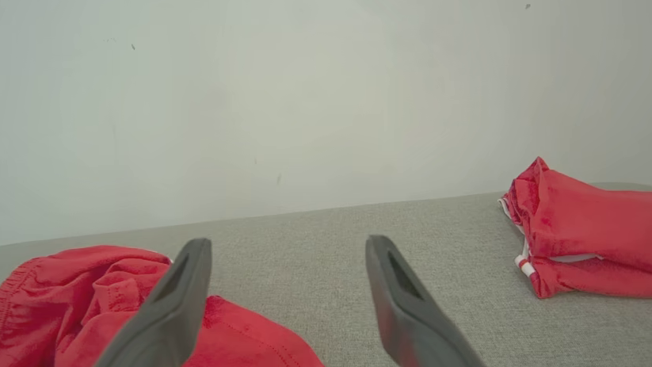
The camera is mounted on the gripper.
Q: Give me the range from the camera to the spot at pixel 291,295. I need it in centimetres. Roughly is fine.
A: 32
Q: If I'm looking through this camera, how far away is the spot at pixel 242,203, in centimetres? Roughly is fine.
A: 69
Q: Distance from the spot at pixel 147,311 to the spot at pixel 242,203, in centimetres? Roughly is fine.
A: 62
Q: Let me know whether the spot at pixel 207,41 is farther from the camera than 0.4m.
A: Yes.
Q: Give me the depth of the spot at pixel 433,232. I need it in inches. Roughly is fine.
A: 16
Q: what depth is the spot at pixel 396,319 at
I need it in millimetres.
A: 83
